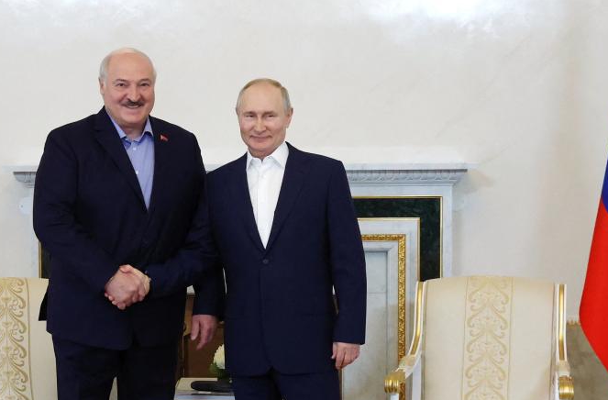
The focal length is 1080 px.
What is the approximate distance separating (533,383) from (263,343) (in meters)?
1.49

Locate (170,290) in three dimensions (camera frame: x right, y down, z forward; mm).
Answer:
(-454, 306, 3619)

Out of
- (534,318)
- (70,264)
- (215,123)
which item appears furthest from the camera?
(215,123)

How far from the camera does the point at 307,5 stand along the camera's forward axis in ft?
18.3

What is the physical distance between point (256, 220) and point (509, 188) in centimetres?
225

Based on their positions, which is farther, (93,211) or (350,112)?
(350,112)

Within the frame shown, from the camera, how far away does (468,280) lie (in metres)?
4.77

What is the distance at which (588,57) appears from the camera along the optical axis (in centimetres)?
559

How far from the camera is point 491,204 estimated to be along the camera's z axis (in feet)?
18.2

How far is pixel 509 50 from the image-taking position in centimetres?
560

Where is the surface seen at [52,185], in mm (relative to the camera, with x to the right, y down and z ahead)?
(-854, -49, 3620)

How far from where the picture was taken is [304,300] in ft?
11.8

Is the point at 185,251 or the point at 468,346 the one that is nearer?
the point at 185,251

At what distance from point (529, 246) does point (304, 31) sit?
159 centimetres

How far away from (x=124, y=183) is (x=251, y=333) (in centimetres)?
67

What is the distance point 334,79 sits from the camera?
558 centimetres

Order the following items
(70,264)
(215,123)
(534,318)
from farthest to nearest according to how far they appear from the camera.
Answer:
(215,123) → (534,318) → (70,264)

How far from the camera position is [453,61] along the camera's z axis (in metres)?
5.60

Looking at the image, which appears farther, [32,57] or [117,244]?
[32,57]

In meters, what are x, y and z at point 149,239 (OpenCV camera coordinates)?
(-0.53, 0.14, 3.68)

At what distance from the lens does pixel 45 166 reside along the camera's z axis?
12.0 ft

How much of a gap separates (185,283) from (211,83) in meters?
2.10

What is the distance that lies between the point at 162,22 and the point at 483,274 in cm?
208
